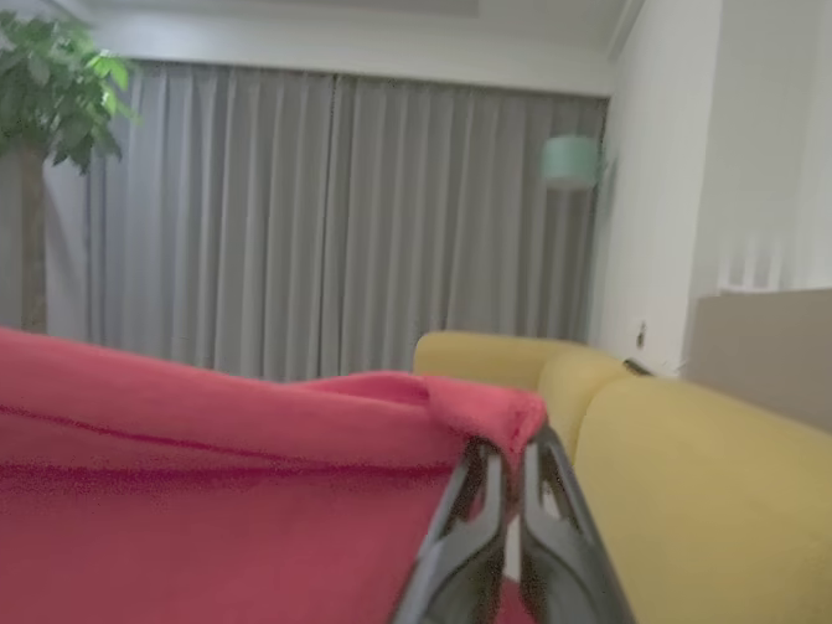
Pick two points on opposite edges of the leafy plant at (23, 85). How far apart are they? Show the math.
True size ≈ 58.2 cm
Opposite edges: (14, 149), (33, 17)
Apparent size = √((33 - 14)² + (149 - 17)²) = 133 px
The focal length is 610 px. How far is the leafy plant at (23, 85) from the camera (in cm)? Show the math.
Depth = focal length × true size / apparent size = 610 × 58.2 / 133 = 266.9 cm
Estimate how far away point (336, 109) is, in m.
3.440
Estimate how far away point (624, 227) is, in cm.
273.2
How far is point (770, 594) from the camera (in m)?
0.491
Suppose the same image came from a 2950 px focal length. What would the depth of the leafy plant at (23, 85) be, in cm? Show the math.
Depth = focal length × true size / apparent size = 2950 × 58.2 / 133 = 1290.9 cm
